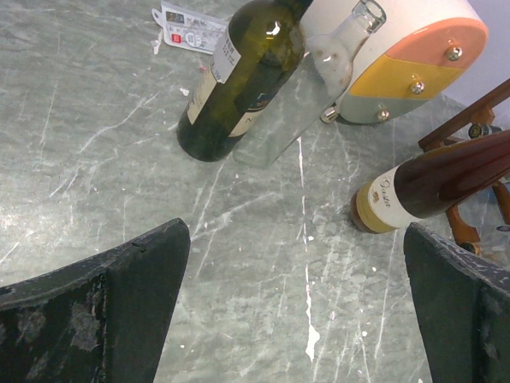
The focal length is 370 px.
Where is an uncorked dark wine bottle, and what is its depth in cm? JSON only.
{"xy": [433, 180], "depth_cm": 41.5}
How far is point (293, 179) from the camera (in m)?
0.534
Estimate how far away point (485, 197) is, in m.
0.814
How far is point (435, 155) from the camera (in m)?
0.421
